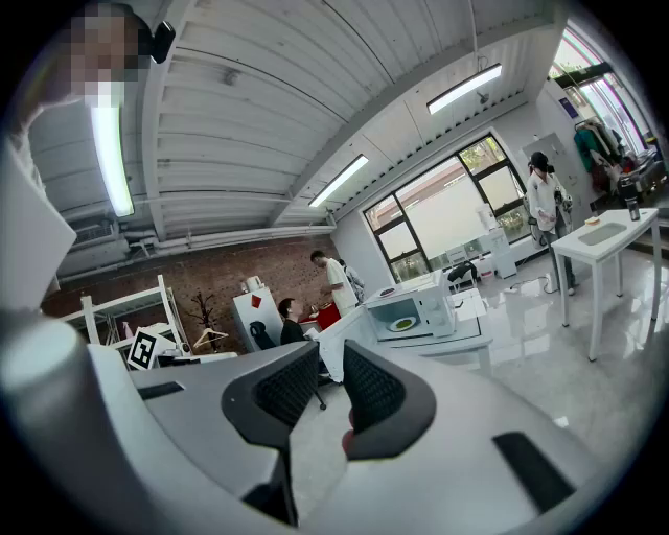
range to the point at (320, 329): 2.56 m
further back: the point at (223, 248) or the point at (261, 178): the point at (223, 248)
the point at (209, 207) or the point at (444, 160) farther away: the point at (444, 160)
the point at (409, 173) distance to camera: 2.99 m
